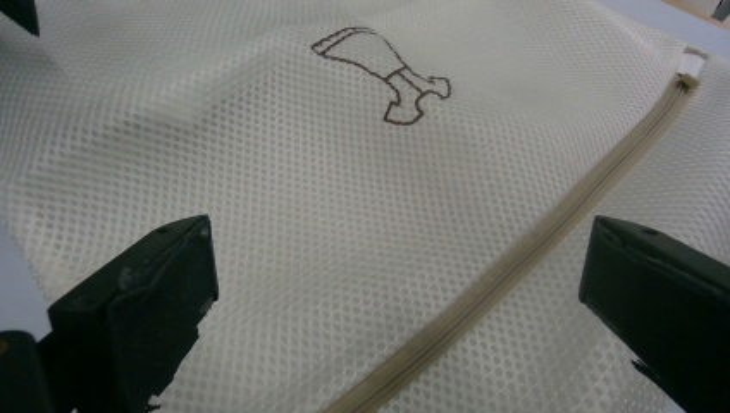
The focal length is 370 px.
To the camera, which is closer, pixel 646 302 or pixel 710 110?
pixel 646 302

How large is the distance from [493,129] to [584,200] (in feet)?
0.186

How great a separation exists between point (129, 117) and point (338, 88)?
9.9cm

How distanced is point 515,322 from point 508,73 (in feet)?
0.508

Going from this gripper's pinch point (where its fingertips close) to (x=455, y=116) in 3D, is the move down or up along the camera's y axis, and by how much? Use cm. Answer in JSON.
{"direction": "up", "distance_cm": 5.7}

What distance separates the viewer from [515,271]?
159 mm

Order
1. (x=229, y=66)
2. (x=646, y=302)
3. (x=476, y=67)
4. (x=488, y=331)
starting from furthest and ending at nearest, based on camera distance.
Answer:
(x=476, y=67), (x=229, y=66), (x=488, y=331), (x=646, y=302)

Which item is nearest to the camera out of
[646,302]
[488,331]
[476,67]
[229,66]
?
[646,302]

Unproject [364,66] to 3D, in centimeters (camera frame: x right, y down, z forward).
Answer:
(0.0, -7.8, 20.5)

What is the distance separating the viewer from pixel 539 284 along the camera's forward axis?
157 millimetres

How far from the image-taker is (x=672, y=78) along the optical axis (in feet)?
0.773

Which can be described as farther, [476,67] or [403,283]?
[476,67]

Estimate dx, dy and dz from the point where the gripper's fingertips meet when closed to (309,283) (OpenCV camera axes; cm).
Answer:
(-3.1, 2.3, 4.2)

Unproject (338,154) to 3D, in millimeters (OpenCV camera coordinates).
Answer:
(-12, -27, 185)

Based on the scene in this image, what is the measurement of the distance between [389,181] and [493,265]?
0.198 ft

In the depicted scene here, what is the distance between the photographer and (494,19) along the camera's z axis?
0.856 feet

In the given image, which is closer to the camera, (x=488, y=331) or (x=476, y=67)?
(x=488, y=331)

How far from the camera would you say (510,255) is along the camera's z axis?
162mm

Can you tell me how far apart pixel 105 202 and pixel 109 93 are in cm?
5.7

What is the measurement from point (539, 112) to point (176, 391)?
0.218m

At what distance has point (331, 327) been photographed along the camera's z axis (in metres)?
0.145

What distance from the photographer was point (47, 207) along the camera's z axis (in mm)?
157

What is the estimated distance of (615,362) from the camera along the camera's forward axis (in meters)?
0.141

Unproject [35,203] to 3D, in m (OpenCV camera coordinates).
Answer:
(-0.138, -0.002, 0.156)

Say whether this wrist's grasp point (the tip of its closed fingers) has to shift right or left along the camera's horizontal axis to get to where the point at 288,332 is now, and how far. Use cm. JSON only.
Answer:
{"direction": "left", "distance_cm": 3.8}

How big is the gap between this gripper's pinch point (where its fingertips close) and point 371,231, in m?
0.056

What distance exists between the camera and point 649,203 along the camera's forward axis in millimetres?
181
